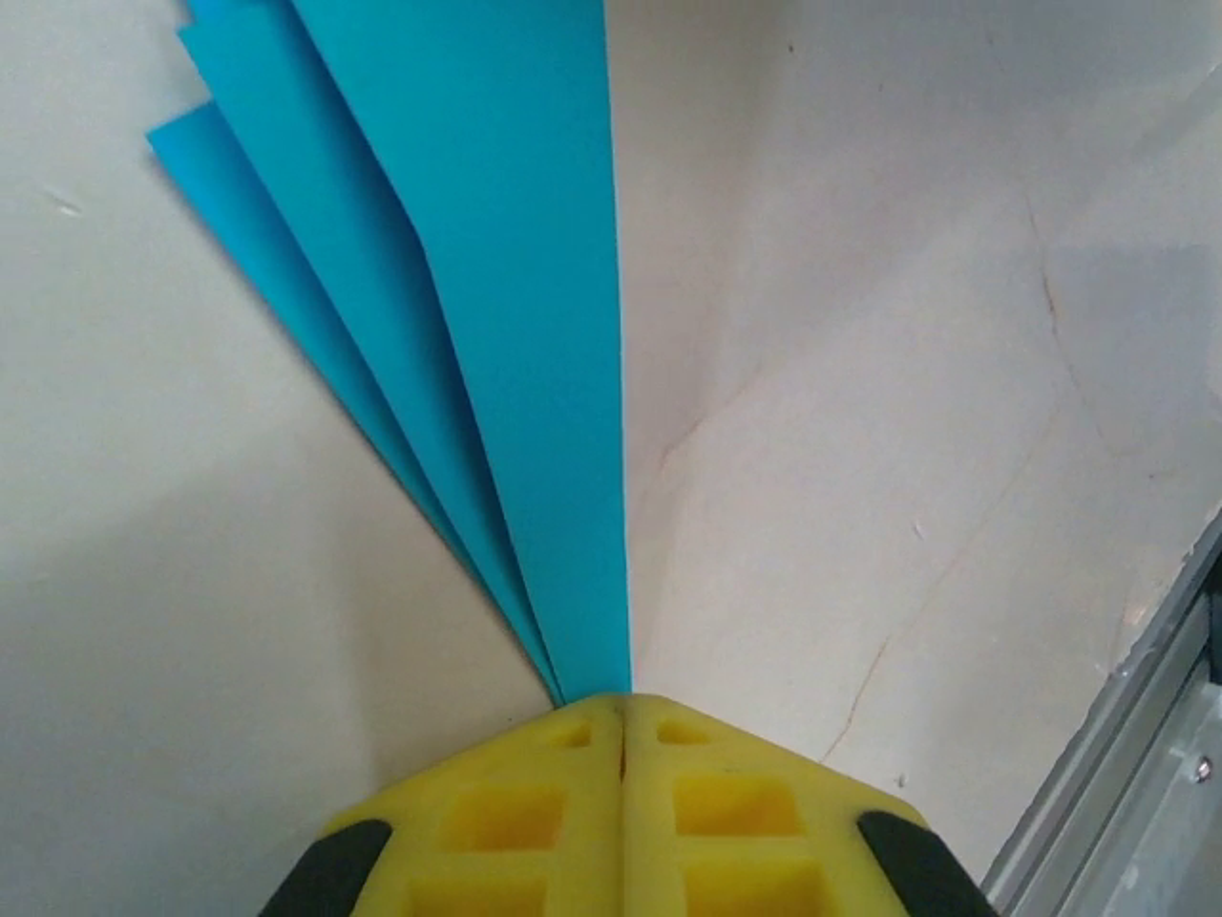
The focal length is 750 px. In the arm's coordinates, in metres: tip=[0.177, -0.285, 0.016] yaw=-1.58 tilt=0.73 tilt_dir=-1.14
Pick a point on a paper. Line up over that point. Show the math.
Paper: at (478, 96)
Spot straight below the gripper: (609, 727)
Error right in the image ≈ -0.018 m
Error up in the image ≈ 0.072 m
Image right, in the arm's axes = (cos(yaw), sin(yaw)) = (cos(-1.58), sin(-1.58)) = (-0.009, -1.000)
Image up, in the arm's axes = (-sin(yaw), cos(yaw)) = (1.000, -0.009)
Move = error right × image right + error up × image up = -0.018 × (-0.009, -1.000) + 0.072 × (1.000, -0.009) = (0.072, 0.017) m
Goal = tip + move = (0.177, -0.285) + (0.072, 0.017) = (0.249, -0.268) m
Length of the move = √(0.072² + 0.017²) = 0.074 m
Lined up before the move (within 0.02 m)? 0.074 ≥ 0.02, so no
